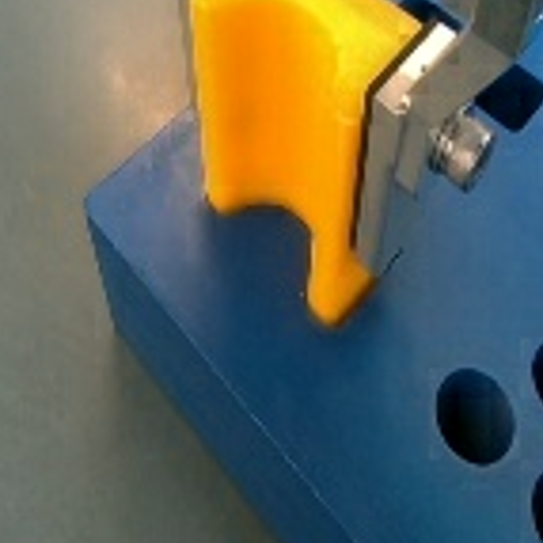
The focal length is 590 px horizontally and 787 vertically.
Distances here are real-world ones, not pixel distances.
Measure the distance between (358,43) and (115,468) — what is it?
4.88 inches

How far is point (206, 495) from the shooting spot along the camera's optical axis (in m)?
0.183

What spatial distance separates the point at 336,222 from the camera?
13.3 centimetres

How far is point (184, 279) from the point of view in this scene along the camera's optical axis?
15.6 centimetres

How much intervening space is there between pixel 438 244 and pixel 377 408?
42 millimetres

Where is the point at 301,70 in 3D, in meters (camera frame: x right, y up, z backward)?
(0.007, 0.034, -0.134)

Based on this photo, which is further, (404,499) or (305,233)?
(305,233)

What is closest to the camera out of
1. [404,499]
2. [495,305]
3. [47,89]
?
[404,499]

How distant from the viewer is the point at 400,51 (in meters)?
0.114

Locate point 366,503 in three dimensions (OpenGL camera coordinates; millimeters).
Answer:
(21, -39, -131)

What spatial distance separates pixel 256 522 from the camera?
180mm

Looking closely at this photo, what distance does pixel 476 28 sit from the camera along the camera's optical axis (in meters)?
0.105

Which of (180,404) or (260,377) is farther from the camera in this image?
(180,404)

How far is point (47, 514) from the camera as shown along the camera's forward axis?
0.179 metres

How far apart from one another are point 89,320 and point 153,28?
0.406 feet

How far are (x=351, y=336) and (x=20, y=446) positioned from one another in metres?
0.112

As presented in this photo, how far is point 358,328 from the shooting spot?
0.150 metres

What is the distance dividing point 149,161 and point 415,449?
96 mm

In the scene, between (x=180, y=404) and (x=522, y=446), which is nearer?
(x=522, y=446)

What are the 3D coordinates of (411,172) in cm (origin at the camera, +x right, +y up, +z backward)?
(2.6, 1.4, -11.2)

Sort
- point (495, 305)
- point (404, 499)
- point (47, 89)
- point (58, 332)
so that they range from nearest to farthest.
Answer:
point (404, 499) < point (495, 305) < point (58, 332) < point (47, 89)

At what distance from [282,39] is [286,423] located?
66 millimetres

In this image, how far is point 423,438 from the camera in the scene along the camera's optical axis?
138 mm
